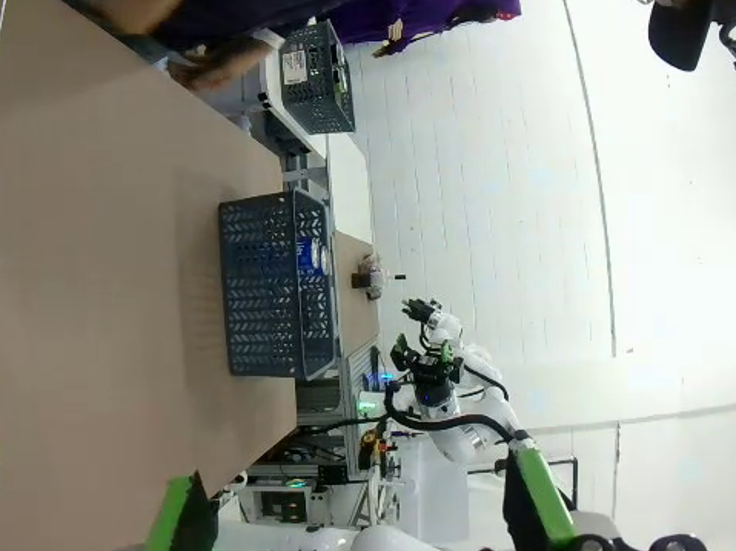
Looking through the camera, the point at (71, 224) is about 1.6 ft away.
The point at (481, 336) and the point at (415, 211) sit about 3.6 ft from each other.
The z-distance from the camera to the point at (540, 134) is 13.3 ft.
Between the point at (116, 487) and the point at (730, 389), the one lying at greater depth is the point at (730, 389).
